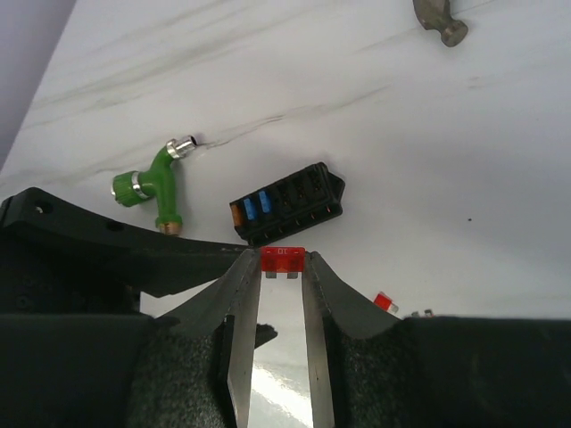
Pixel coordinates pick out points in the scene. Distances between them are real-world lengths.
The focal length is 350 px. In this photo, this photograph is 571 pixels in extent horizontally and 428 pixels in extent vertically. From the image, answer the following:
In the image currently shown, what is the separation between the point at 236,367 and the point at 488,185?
25.9cm

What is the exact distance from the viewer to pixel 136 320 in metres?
0.033

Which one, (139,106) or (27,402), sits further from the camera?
(139,106)

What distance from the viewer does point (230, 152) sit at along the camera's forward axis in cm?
37.2

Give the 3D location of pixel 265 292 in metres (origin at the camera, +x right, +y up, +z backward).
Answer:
(-0.021, -0.071, -0.324)

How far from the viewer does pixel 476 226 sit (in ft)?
0.867

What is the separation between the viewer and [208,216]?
1.206ft

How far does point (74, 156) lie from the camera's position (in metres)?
0.485

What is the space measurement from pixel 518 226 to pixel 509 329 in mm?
264

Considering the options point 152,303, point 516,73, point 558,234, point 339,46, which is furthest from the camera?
point 152,303

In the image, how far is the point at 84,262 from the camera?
0.558 feet

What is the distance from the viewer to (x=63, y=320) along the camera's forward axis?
0.033m

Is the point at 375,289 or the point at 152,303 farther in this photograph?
the point at 152,303

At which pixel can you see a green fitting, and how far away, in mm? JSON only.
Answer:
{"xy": [156, 183], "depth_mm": 377}

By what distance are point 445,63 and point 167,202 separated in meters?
0.297

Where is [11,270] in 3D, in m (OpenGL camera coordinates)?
(-0.117, -0.023, -0.146)

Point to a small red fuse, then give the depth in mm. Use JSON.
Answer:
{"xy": [283, 259], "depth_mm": 142}

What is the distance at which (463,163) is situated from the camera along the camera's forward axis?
277 millimetres

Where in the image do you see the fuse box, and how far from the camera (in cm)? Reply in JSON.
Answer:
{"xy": [285, 208], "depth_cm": 29.7}

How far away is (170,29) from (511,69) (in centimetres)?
39.4
